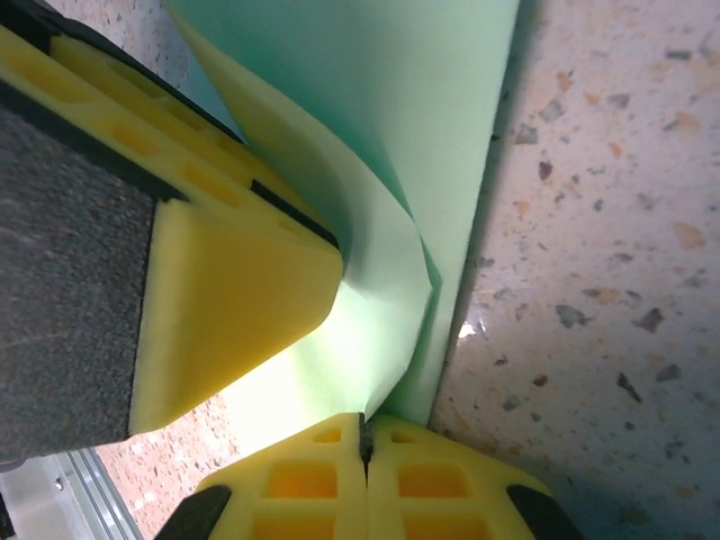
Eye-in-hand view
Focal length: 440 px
Query: Which of these is closer to the viewer: point (343, 290) or point (129, 242)?
Result: point (129, 242)
Query: For point (513, 102) and point (351, 233), which is farther from the camera?
Result: point (351, 233)
Query: Estimate depth: point (583, 510).
Result: 6.7 centimetres
Query: Find the depth of point (529, 263).
Result: 6.6 centimetres
Query: Estimate the distance from the camera to point (495, 358).
Result: 7.3 centimetres
Query: Estimate the real-world distance between point (351, 233) and point (343, 290).
Result: 1.2 centimetres
Query: need distance point (129, 242) to point (583, 510)
Result: 7.5 centimetres
